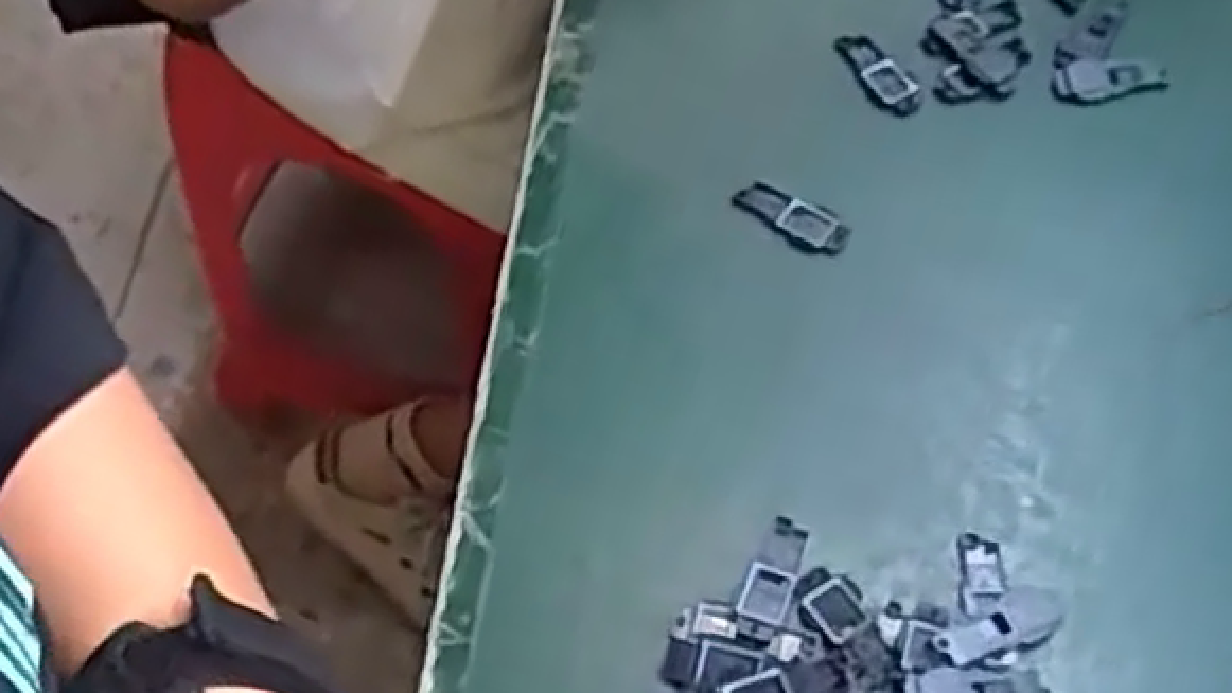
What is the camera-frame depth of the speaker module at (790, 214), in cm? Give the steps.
Edge pixels: (733, 194), (846, 244)
Real size across the line of sight ≈ 4.1 cm
Apparent size = √((846 - 733)² + (244 - 194)²) = 124 px
Focal length ≈ 1380 px
Distance = focal length × real size / apparent size = 1380 × 4.1 / 124 = 45.6 cm
